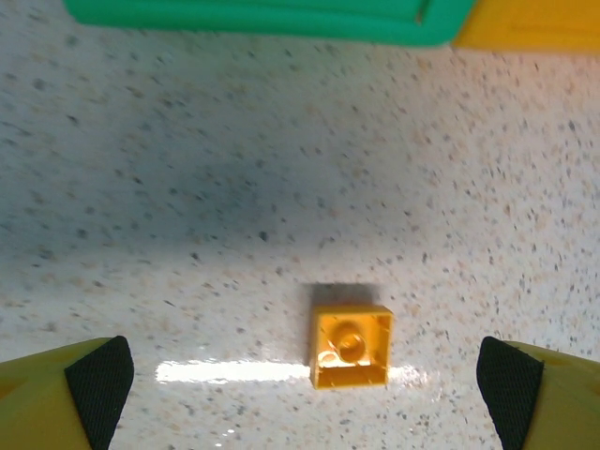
Operator: To grasp the yellow lego at (351, 337), what opening width is needed in centimeters?
Robot: 3.3
Operator: The yellow lego at (351, 337) to the green container at (407, 22), how far in centimeters?
Robot: 11.7
Operator: Depth to the yellow lego at (351, 337), please. I need it in centimeters.
Robot: 15.1
